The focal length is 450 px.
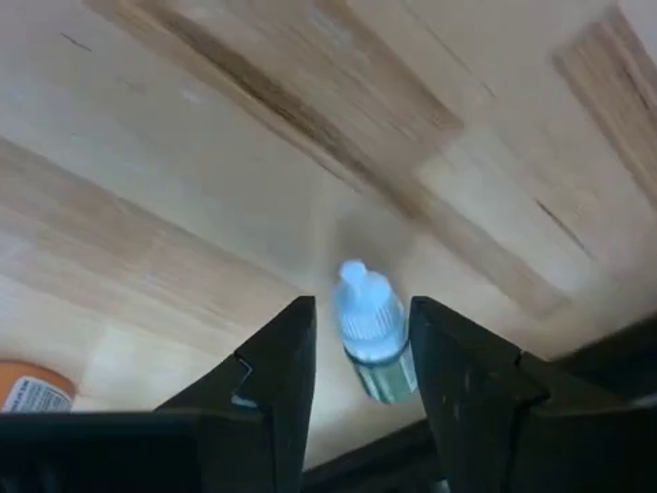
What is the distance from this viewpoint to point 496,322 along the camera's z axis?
133mm

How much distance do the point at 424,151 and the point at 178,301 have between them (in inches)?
3.03

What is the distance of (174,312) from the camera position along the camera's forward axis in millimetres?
126

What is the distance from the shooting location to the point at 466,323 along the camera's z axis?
0.295 ft

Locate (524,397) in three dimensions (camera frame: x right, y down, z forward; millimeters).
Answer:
(27, 21, 62)

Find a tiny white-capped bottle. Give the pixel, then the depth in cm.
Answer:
(371, 336), 11.2 cm

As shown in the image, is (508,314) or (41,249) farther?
(508,314)

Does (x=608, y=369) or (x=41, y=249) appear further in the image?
(x=608, y=369)

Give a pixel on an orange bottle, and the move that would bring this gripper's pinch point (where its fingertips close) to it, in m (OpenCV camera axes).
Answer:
[13,386], offset (-0.108, 0.025, 0.028)

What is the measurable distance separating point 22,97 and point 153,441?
0.07 meters

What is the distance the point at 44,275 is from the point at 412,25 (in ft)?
0.34

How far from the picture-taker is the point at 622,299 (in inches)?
4.99

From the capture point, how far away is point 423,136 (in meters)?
0.09

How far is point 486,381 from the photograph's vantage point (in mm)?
71

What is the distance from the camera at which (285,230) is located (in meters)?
0.10

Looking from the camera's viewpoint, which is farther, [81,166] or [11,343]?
[11,343]

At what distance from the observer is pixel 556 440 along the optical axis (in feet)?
0.18

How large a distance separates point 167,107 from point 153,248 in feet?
0.13

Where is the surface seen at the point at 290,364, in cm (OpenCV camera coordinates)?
(-0.6, 1.9, 7.1)
